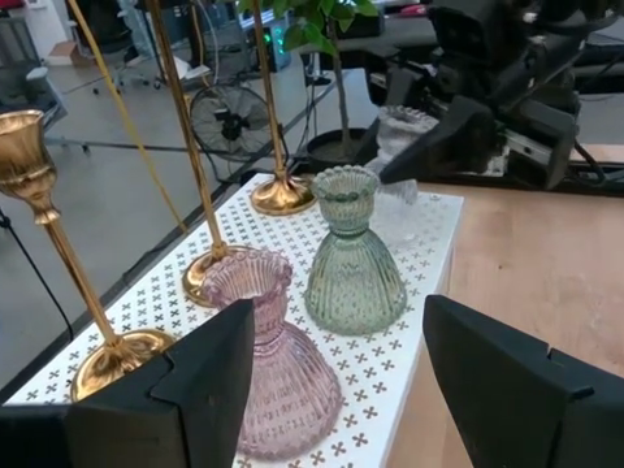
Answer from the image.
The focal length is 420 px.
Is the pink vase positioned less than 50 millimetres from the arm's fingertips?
No.

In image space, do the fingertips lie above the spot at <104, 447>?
Yes.

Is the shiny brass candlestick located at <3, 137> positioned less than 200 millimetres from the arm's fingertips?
Yes.

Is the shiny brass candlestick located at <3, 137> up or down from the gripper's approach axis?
Up.

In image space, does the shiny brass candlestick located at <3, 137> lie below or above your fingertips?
Above.

